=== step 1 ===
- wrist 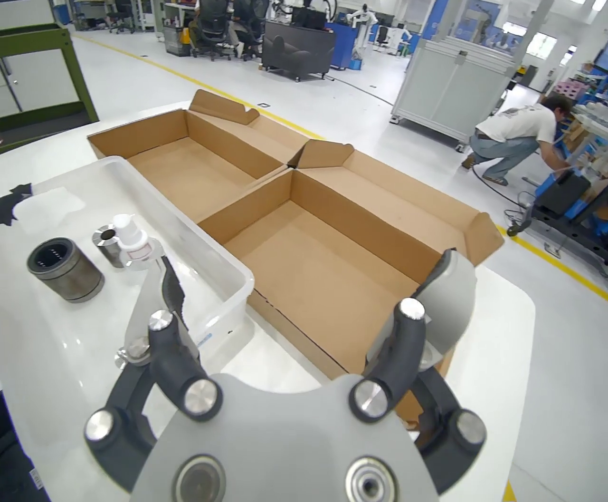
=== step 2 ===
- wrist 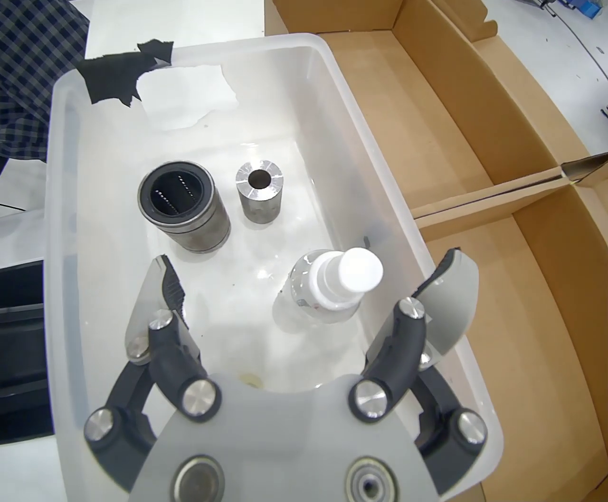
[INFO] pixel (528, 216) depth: 0.23 m.
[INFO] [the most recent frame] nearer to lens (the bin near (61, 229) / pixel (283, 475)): Pixel (283, 475).
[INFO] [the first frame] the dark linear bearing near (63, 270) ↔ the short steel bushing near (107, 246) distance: 0.05 m.
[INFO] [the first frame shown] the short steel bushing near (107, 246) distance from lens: 0.28 m.
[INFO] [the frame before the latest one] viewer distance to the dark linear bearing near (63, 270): 0.24 m.
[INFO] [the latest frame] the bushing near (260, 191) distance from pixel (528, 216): 0.30 m.
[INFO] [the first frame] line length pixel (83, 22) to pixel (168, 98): 4.47 m.
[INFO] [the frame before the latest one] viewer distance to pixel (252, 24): 3.61 m.
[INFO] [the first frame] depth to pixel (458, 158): 2.11 m.
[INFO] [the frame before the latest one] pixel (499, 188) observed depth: 1.84 m.
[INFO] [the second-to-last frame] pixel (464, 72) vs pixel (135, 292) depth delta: 1.53 m.
